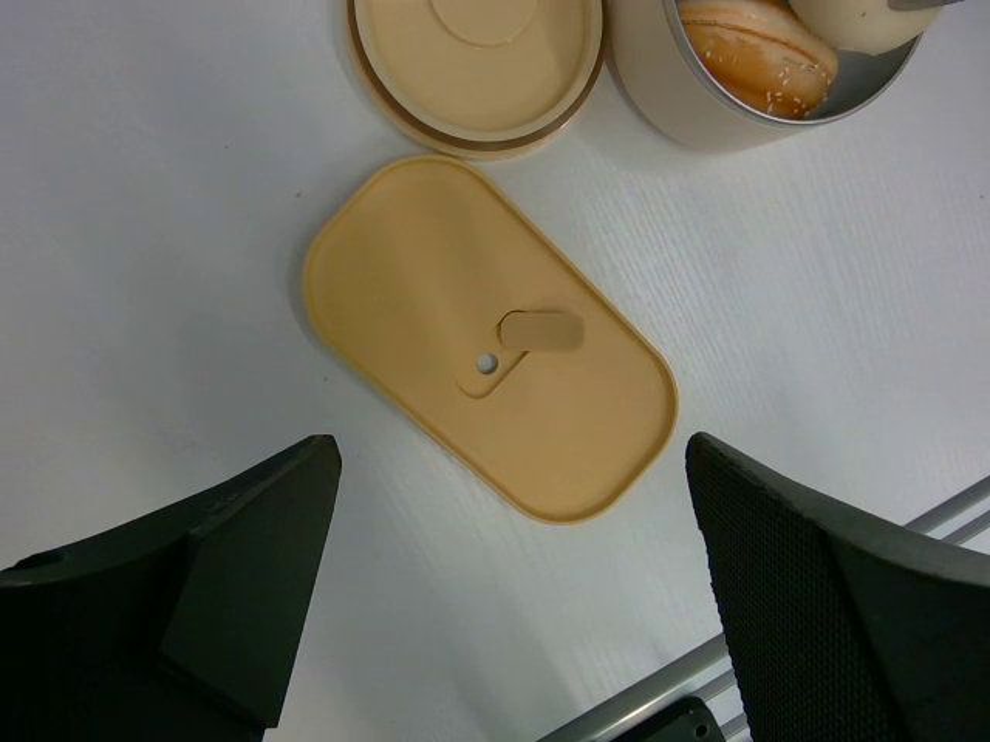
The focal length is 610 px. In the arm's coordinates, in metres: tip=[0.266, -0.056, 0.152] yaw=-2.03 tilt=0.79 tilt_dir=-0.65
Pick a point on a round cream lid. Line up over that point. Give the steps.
Round cream lid: pixel (480, 78)
Spot straight below the gripper: (456, 385)
Offset right in the image ≈ 0.011 m
Offset up in the image ≈ 0.135 m
Image right, in the arm's axes = (cos(yaw), sin(yaw)) = (cos(-2.03), sin(-2.03)) = (-0.443, -0.896)
Image up, in the arm's axes = (-sin(yaw), cos(yaw)) = (0.896, -0.443)
Move = offset right * image right + offset up * image up = 0.011 * (-0.443, -0.896) + 0.135 * (0.896, -0.443) = (0.116, -0.070) m
Goal = tip + move = (0.266, -0.056) + (0.116, -0.070) = (0.382, -0.126) m
Length of the move = sqrt(0.116^2 + (-0.070)^2) = 0.135 m
Lined up before moving (within 0.02 m)? 0.135 >= 0.02, so no
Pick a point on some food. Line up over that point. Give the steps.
Food: pixel (868, 27)
Spot straight below the gripper: (456, 385)
Offset right in the image ≈ 0.148 m
Offset up in the image ≈ 0.138 m
Image right, in the arm's axes = (cos(yaw), sin(yaw)) = (cos(-2.03), sin(-2.03)) = (-0.443, -0.896)
Image up, in the arm's axes = (-sin(yaw), cos(yaw)) = (0.896, -0.443)
Move = offset right * image right + offset up * image up = 0.148 * (-0.443, -0.896) + 0.138 * (0.896, -0.443) = (0.058, -0.194) m
Goal = tip + move = (0.266, -0.056) + (0.058, -0.194) = (0.324, -0.250) m
Length of the move = sqrt(0.058^2 + (-0.194)^2) = 0.202 m
Lined up before moving (within 0.02 m)? 0.202 >= 0.02, so no
